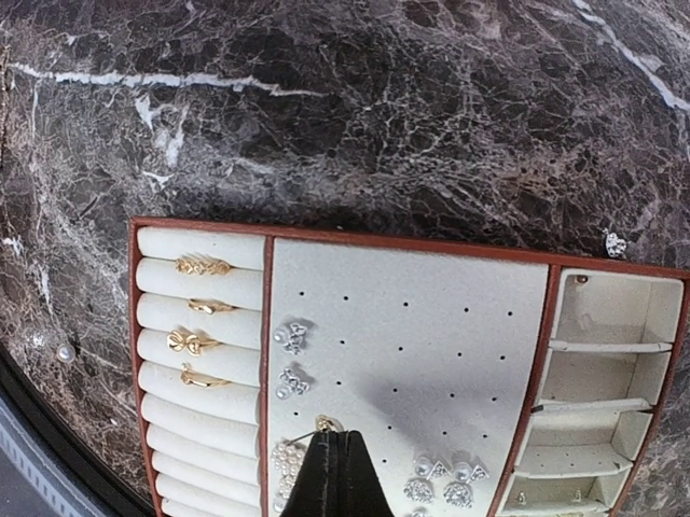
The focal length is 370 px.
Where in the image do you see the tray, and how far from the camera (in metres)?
[271,232], 0.116 metres

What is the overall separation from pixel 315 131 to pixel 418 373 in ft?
0.307

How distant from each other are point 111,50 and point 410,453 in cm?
23.5

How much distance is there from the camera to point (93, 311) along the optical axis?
0.166m

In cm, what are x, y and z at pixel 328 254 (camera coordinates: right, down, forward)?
(-0.2, -0.1, 11.4)

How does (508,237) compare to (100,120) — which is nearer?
(508,237)

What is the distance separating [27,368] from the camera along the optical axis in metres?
0.188

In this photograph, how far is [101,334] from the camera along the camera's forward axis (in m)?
0.166

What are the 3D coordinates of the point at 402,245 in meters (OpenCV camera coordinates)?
(0.020, -0.004, 0.109)

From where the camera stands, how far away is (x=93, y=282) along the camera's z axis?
0.164 m

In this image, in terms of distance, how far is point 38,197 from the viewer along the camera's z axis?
17.1cm

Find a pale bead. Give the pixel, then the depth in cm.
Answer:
(67, 352), 16.7 cm

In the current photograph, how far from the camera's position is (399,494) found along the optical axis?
0.115m

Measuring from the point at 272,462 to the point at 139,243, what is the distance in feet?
0.323

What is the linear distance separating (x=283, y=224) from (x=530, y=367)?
0.336 ft

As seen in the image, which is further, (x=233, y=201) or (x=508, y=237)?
(x=233, y=201)

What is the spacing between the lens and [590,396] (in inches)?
4.58

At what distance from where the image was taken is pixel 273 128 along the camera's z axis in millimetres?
138

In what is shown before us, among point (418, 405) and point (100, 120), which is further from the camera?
point (100, 120)
